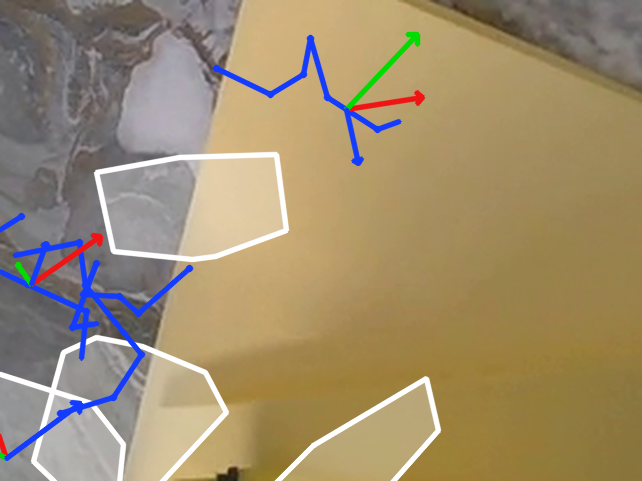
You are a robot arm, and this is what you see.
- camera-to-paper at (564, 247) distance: 3.1 inches
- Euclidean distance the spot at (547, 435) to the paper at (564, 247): 0.7 inches
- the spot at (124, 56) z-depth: 4.7 inches
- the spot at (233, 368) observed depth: 4.4 inches
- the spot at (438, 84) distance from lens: 3.4 inches
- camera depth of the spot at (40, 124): 5.3 inches
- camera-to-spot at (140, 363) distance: 5.0 inches
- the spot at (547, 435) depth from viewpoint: 3.3 inches
